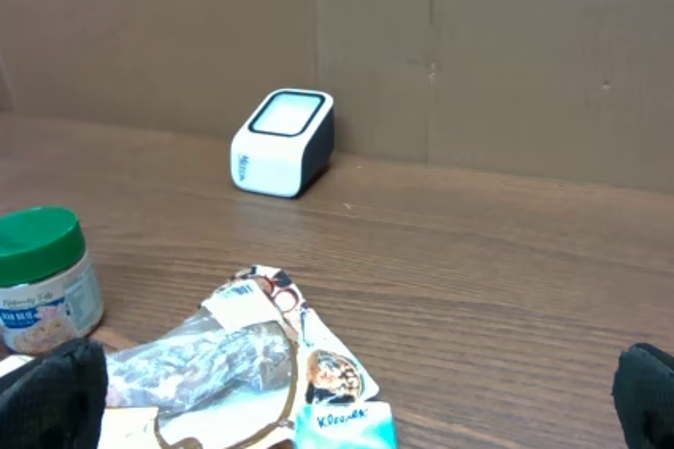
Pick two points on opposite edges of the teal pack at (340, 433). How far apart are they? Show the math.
Real span ≈ 5.1 cm
Edge pixels: (295, 433), (394, 433)
Apparent span = 394 - 295 = 99 px
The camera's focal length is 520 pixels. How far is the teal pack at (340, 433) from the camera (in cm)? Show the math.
Distance from the camera = focal length * real span / apparent span = 520 * 5.1 / 99 = 26.8 cm
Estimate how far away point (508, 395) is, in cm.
32.2
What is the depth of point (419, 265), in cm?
45.1
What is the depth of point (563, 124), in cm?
58.5
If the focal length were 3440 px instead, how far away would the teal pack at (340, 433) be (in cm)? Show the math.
Distance from the camera = focal length * real span / apparent span = 3440 * 5.1 / 99 = 177.2 cm
